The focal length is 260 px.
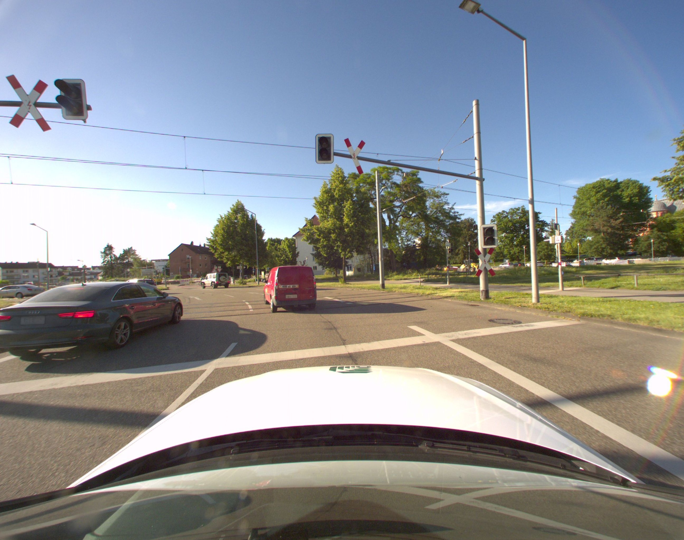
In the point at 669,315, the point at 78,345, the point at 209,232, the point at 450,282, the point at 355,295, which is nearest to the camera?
the point at 78,345

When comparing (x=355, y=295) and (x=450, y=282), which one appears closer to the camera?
(x=355, y=295)

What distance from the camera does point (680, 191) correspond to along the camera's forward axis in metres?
12.3

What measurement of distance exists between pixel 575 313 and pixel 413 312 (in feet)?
14.4

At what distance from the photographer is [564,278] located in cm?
2104

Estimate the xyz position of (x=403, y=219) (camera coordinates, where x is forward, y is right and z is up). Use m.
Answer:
(36.39, 8.11, 6.91)

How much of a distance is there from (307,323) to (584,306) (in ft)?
27.6

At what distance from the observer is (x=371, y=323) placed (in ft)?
23.5

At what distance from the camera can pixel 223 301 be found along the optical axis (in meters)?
14.3

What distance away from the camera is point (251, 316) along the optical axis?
8.95m

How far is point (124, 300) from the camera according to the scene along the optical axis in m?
5.69

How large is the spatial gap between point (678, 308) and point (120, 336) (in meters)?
13.6

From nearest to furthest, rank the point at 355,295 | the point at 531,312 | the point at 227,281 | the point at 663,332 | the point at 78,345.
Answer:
1. the point at 78,345
2. the point at 663,332
3. the point at 531,312
4. the point at 355,295
5. the point at 227,281

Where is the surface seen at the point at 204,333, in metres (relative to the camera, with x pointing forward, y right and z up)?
(6.53, -3.62, -1.64)

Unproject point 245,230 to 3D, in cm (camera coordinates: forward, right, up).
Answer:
(3669, -1446, 532)

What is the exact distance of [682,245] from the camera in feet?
227

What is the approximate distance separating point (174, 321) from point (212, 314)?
5.94 feet

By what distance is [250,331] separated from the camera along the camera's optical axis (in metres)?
6.71

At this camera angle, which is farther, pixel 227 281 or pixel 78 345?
pixel 227 281

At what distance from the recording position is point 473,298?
11359 millimetres

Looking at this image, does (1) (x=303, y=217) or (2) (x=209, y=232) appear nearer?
(1) (x=303, y=217)

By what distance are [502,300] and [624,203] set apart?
309ft

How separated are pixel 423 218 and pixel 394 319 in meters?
29.6
